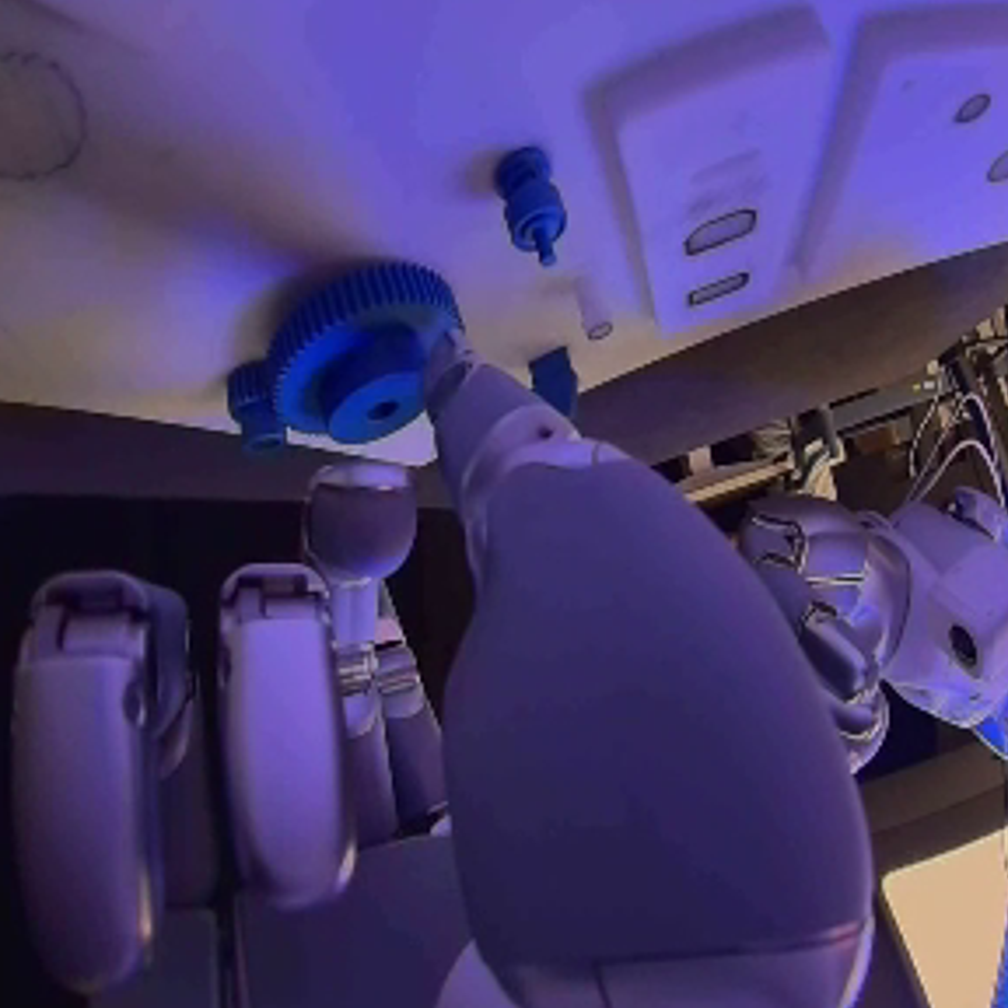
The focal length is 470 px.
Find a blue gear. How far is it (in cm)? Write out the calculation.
Pixel: (348, 362)
Opposite edges: (319, 433), (400, 263)
Apparent span = sqrt((400 - 319)^2 + (433 - 263)^2) = 188 px
Physical span: about 4.8 cm
Distance from the camera = focal length * physical span / apparent span = 470 * 4.8 / 188 = 12.0 cm
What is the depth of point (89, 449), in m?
0.150
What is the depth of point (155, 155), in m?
0.062
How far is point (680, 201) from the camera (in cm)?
10.4
